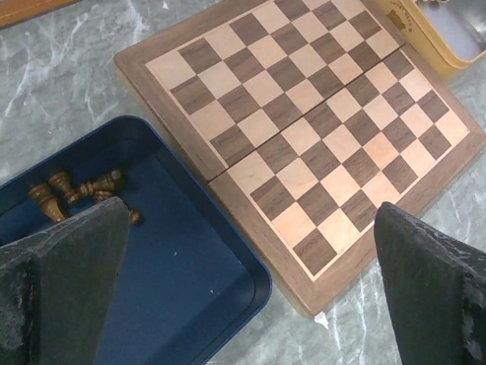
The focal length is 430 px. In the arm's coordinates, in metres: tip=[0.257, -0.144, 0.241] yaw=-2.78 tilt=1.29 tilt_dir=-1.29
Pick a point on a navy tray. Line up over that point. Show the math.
Navy tray: at (193, 282)
Where the gripper would land: (182, 277)
Gap right in the image ≈ 0.009 m
Gap up in the image ≈ -0.004 m
Image right, in the arm's axes = (cos(yaw), sin(yaw)) = (cos(-2.78), sin(-2.78)) = (-0.935, -0.354)
Image up, in the arm's axes = (-sin(yaw), cos(yaw)) = (0.354, -0.935)
Move = gap right × image right + gap up × image up = 0.009 × (-0.935, -0.354) + (-0.004) × (0.354, -0.935) = (-0.010, 0.001) m
Target = tip + move = (0.257, -0.144) + (-0.010, 0.001) = (0.247, -0.143) m
Distance to move = √((-0.010)² + 0.001²) = 0.010 m
Already lined up (within 0.02 m)? 0.010 < 0.02, so yes
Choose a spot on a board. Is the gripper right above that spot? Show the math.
Board: at (318, 130)
Where the gripper would land: (182, 277)
Gap right in the image ≈ 0.116 m
Gap up in the image ≈ 0.140 m
Image right, in the arm's axes = (cos(yaw), sin(yaw)) = (cos(-2.78), sin(-2.78)) = (-0.935, -0.354)
Image up, in the arm's axes = (-sin(yaw), cos(yaw)) = (0.354, -0.935)
Move = gap right × image right + gap up × image up = 0.116 × (-0.935, -0.354) + 0.140 × (0.354, -0.935) = (-0.059, -0.172) m
Target = tip + move = (0.257, -0.144) + (-0.059, -0.172) = (0.198, -0.316) m
Distance to move = √((-0.059)² + (-0.172)²) = 0.182 m
Lined up (within 0.02 m)? 0.182 ≥ 0.02, so no
